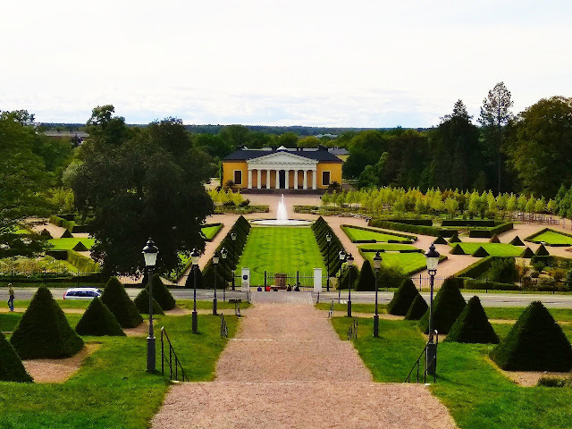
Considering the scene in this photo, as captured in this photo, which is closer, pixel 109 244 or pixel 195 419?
pixel 195 419

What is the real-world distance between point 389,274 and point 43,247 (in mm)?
21108

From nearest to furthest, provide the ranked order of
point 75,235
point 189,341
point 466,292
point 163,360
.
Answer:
1. point 163,360
2. point 189,341
3. point 466,292
4. point 75,235

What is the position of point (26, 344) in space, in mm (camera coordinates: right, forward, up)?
(-6979, 19531, -3495)

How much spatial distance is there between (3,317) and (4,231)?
534 cm

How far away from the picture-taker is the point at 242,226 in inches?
2653

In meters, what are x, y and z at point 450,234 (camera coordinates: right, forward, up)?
(15.69, 69.50, -1.92)

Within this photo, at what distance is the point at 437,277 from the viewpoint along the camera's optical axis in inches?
1800

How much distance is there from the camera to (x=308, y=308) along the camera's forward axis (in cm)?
3475

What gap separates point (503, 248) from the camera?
195 feet

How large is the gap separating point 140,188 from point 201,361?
2254 centimetres

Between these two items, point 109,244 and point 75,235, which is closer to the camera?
point 109,244

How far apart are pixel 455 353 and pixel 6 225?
1948 cm

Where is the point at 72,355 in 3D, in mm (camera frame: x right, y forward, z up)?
(-5803, 19781, -3832)

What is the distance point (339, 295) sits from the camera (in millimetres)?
39062

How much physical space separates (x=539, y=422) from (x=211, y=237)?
52.7 meters

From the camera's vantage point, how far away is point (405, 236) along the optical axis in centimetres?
6669

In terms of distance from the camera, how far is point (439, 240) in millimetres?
63625

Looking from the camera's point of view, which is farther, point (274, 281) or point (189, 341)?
point (274, 281)

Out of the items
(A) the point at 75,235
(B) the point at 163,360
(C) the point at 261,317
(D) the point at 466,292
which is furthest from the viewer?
(A) the point at 75,235

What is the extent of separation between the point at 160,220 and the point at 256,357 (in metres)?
19.8

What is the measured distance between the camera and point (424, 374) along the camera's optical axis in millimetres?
18219

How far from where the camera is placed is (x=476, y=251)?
178 ft
